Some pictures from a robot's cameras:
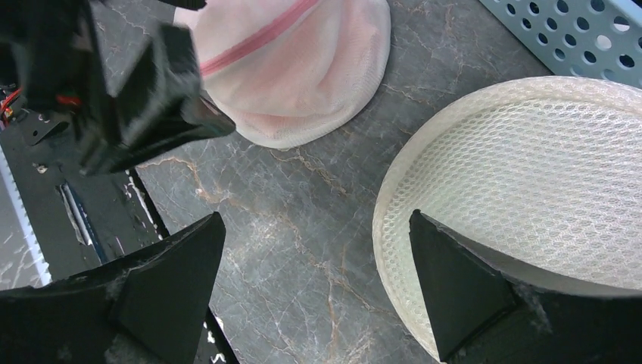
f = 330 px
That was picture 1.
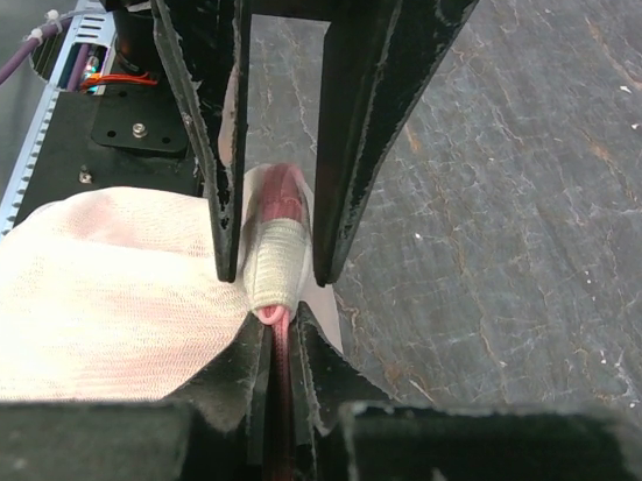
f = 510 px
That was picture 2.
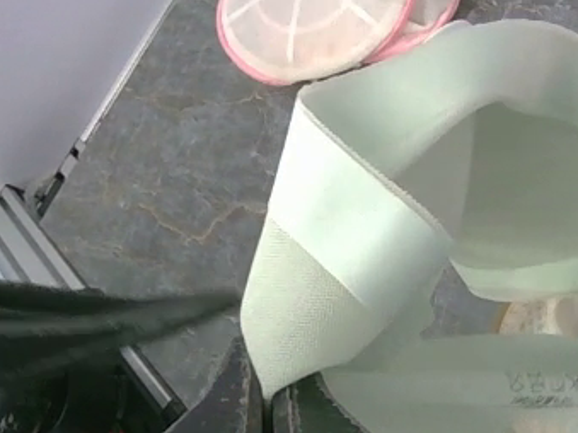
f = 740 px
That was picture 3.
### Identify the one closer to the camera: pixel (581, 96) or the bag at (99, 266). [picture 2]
The bag at (99, 266).

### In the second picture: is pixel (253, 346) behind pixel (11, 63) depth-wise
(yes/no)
No.

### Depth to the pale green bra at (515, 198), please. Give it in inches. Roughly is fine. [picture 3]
Around 7 inches.

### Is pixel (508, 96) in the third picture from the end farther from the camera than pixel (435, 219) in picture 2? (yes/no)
No.

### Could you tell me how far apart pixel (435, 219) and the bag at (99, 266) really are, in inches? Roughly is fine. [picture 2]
Around 11 inches.

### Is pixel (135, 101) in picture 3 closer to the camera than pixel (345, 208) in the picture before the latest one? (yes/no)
No.

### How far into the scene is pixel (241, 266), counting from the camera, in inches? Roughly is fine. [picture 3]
Around 22 inches.

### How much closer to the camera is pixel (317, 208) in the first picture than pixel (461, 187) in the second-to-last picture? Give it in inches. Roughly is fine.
6 inches.

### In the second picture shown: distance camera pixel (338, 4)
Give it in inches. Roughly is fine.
Around 6 inches.

